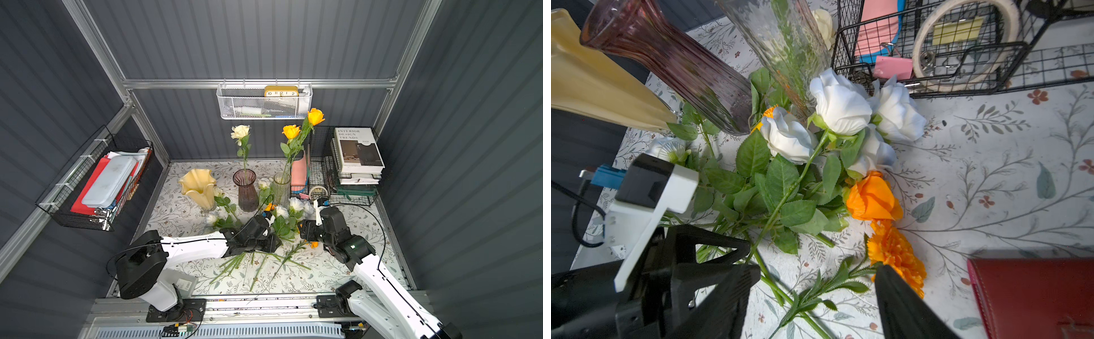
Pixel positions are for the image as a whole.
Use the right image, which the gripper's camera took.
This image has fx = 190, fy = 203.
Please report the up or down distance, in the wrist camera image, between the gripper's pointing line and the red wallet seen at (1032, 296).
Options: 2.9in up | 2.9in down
2.9in down
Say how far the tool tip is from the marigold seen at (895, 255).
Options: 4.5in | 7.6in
4.5in
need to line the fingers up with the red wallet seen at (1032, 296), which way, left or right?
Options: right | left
right
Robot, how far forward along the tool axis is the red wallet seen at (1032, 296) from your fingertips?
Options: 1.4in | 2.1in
1.4in
